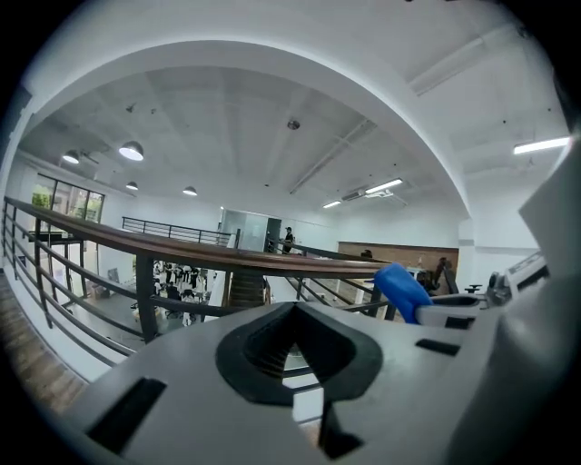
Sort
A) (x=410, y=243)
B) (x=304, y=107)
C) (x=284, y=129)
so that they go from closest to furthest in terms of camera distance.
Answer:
(x=304, y=107), (x=284, y=129), (x=410, y=243)

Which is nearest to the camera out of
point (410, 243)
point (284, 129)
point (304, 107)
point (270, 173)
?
point (304, 107)

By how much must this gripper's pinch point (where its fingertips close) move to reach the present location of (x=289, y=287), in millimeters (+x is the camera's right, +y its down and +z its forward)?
(-95, 1089, 2669)

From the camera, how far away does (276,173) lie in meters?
5.112

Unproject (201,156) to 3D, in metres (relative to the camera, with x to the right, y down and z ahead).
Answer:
(-3.369, -2.815, 4.073)

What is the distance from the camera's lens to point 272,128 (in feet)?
9.242

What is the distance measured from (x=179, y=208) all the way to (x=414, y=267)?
31.509 feet

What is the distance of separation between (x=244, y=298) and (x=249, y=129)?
5216 mm

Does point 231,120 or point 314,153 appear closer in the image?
point 231,120

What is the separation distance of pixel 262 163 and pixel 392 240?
17.578ft

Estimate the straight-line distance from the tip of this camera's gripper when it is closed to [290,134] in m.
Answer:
3.802

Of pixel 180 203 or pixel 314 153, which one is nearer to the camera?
pixel 314 153

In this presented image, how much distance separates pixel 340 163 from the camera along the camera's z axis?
11.814 ft

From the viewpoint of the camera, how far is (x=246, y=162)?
14.681 feet

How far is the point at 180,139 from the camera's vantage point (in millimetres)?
2964

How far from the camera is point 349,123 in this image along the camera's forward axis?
2222 millimetres

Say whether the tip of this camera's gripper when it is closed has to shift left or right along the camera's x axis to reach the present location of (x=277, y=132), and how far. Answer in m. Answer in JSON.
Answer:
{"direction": "left", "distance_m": 0.401}

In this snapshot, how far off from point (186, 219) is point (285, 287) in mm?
5866

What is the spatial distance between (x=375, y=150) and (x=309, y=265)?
134.86 inches

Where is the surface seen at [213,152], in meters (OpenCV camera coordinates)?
(-2.698, -2.769, 3.874)

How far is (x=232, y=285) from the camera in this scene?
471.4 centimetres

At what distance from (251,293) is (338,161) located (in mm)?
5234

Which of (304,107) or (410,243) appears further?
(410,243)

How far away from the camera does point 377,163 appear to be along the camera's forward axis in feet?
10.074

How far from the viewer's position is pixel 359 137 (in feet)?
7.968

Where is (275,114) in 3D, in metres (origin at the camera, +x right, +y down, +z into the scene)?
(-0.381, -2.550, 2.389)

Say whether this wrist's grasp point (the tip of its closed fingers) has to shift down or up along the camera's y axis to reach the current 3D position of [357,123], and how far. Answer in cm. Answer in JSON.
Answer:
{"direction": "up", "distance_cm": 226.8}
